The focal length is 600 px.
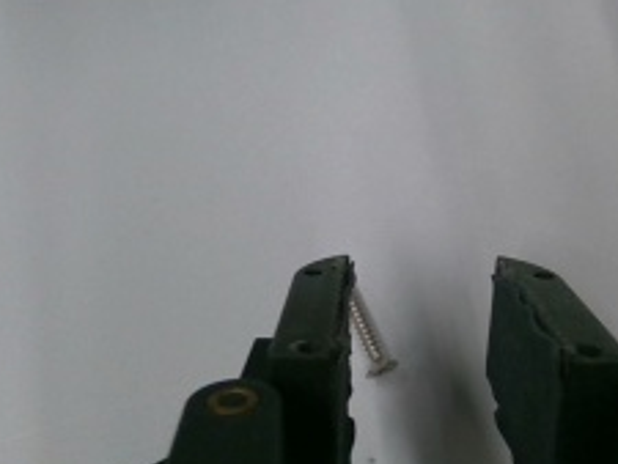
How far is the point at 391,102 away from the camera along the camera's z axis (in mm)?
148

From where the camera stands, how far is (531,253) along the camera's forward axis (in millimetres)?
128

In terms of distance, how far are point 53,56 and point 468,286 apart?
13.2 centimetres

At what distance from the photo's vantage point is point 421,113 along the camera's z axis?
0.476 ft

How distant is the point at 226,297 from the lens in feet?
0.466

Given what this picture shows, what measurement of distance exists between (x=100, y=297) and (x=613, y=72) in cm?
13.4

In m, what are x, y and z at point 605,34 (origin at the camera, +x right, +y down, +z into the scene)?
(0.072, -0.048, 0.140)

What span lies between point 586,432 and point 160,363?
0.100 metres

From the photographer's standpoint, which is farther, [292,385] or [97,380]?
[97,380]

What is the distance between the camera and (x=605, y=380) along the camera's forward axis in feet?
0.214

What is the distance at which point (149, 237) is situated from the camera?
151 millimetres

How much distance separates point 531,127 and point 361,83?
0.043 metres

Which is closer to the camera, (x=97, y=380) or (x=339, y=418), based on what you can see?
(x=339, y=418)

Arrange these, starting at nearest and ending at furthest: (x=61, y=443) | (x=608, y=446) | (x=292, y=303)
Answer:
(x=608, y=446)
(x=292, y=303)
(x=61, y=443)

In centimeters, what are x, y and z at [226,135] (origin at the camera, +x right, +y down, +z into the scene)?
(-2.0, -2.4, 15.6)

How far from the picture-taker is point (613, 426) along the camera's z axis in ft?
0.217

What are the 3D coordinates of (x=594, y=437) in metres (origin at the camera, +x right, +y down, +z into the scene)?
(0.034, 0.024, 0.067)

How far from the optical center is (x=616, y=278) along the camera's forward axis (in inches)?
4.81

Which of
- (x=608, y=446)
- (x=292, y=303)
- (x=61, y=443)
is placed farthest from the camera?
(x=61, y=443)

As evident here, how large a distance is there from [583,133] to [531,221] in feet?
0.081

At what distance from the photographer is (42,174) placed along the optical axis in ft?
0.541

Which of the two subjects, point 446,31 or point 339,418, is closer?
point 339,418

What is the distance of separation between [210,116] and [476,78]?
0.223 ft
